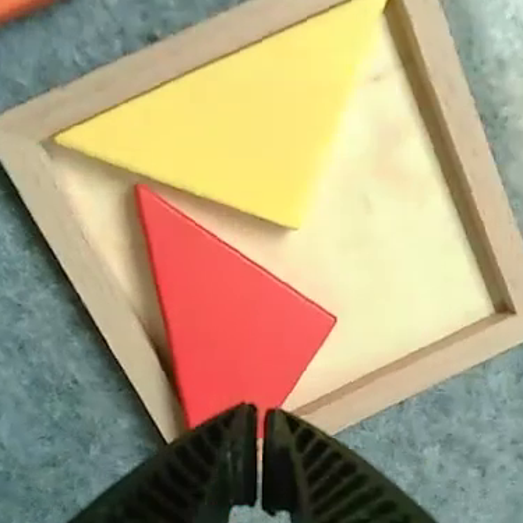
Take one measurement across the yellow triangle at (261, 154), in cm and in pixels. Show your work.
Actual size ≈ 4.8 cm
Edge pixels: (219, 59), (295, 228)
Size in the image = √((295 − 219)² + (228 − 59)²) = 185 px
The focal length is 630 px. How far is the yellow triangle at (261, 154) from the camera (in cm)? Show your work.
Depth = focal length × actual size ÷ size in the image = 630 × 4.8 ÷ 185 = 16.3 cm
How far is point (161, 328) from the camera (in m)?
0.183
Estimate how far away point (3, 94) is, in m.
0.165
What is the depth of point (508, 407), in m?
0.209
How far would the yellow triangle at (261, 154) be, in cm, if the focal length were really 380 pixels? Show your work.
Depth = focal length × actual size ÷ size in the image = 380 × 4.8 ÷ 185 = 9.9 cm
